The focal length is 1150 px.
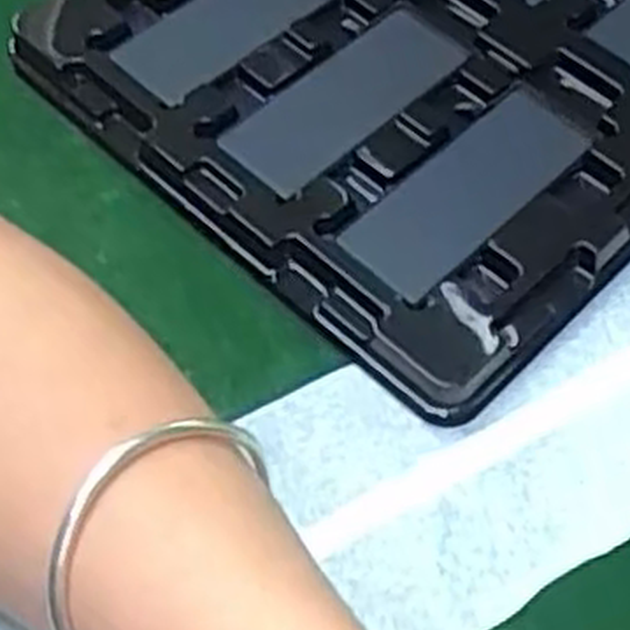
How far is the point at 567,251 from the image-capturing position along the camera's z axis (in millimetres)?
366

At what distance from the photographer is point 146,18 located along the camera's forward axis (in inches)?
16.87

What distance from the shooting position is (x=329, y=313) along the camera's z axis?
36.6 cm

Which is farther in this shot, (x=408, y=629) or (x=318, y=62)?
(x=318, y=62)

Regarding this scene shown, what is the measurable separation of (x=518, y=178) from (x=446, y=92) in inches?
1.87

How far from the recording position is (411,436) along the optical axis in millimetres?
351

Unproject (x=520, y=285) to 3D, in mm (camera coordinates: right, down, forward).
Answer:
(65, -9, 362)

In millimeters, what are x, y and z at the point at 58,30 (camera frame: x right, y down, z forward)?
(-91, -102, 421)

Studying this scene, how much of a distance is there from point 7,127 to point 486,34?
0.173 meters

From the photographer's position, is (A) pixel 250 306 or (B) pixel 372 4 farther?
(B) pixel 372 4

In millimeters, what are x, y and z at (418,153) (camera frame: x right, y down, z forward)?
(36, -56, 396)

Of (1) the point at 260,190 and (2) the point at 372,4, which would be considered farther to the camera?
(2) the point at 372,4

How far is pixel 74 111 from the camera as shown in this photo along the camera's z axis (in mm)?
411

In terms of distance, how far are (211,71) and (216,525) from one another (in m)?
0.185

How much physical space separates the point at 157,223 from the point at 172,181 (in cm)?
1.5

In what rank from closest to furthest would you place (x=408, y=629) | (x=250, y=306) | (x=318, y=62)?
(x=408, y=629), (x=250, y=306), (x=318, y=62)

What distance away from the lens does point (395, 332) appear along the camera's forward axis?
1.174 ft

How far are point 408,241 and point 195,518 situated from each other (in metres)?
0.125

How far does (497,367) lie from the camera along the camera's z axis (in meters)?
0.358

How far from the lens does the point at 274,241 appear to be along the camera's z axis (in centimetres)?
37.5

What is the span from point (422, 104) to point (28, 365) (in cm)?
17.4

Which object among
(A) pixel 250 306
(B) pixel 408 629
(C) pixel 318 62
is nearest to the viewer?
(B) pixel 408 629

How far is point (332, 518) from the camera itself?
1.111ft
